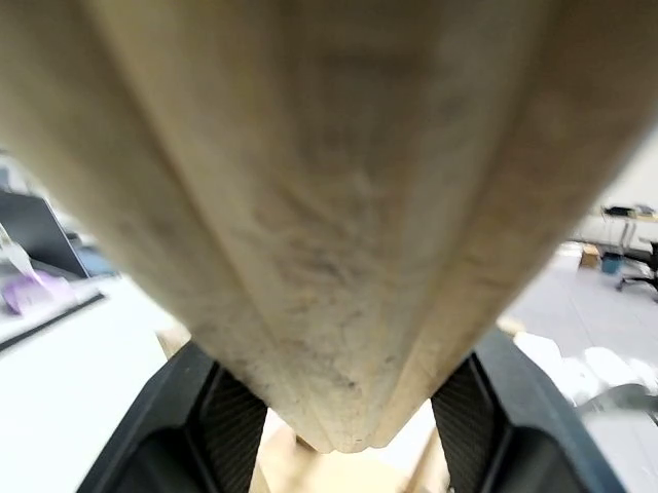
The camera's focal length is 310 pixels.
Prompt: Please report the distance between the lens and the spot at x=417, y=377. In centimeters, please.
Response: 6.7

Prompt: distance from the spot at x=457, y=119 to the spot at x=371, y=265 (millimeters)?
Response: 20

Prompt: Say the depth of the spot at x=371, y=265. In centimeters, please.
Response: 4.3

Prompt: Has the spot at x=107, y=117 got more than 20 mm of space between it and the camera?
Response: yes

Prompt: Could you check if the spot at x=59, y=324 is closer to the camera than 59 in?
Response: yes

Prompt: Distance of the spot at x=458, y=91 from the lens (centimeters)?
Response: 3.1

